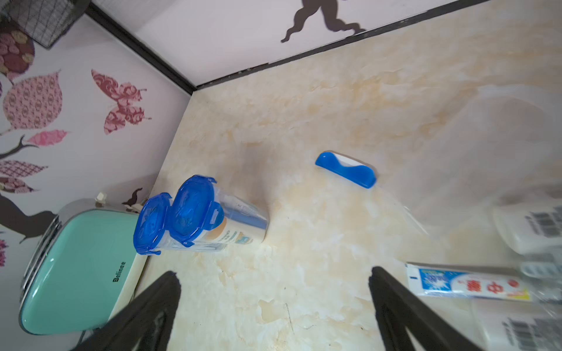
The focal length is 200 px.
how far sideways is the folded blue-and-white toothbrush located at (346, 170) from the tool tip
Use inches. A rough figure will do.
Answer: 4 in to the right
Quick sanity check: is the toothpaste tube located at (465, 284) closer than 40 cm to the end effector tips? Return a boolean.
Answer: true
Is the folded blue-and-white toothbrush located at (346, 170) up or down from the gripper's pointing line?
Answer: down
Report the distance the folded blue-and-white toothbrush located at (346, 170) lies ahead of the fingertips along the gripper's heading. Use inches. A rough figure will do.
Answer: 9 in
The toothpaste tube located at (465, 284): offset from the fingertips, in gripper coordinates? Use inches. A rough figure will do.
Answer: 8 in to the right, 4 in down, 3 in forward
